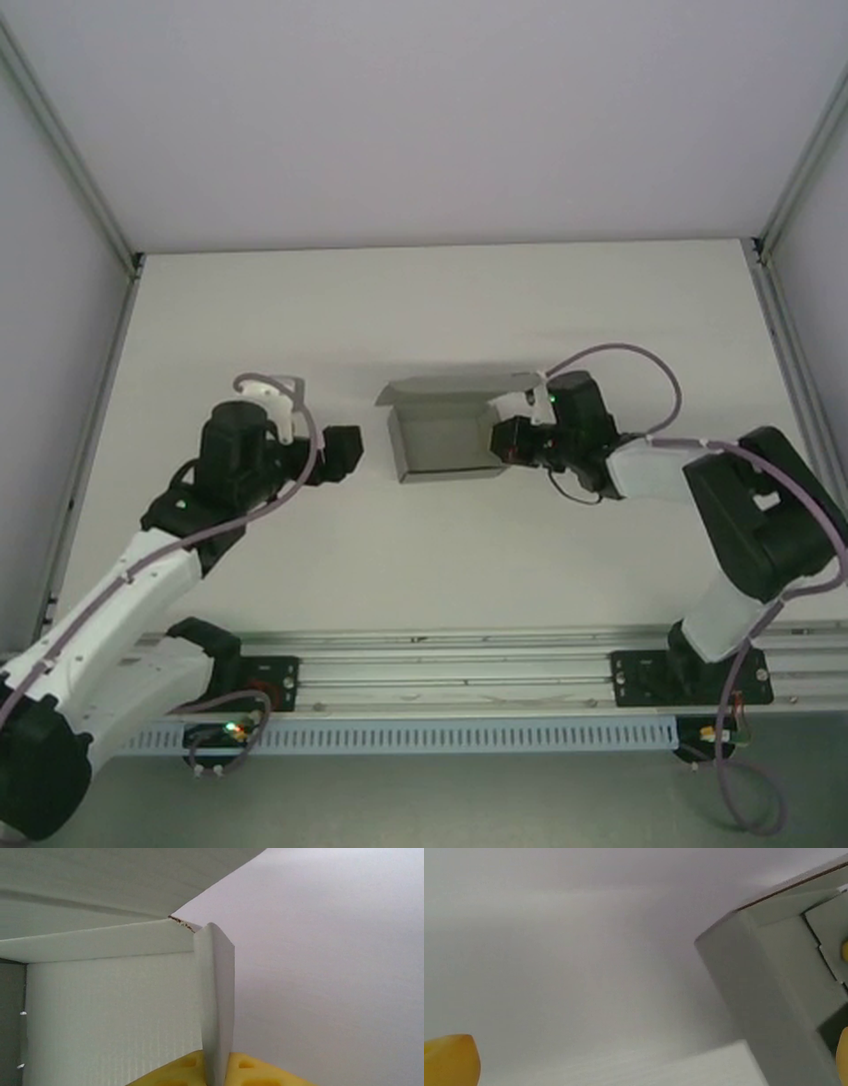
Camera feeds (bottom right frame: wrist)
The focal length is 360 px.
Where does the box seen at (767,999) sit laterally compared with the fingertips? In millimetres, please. Right by 61 millimetres.
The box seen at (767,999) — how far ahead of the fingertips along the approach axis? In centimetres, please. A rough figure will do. ~8 centimetres.
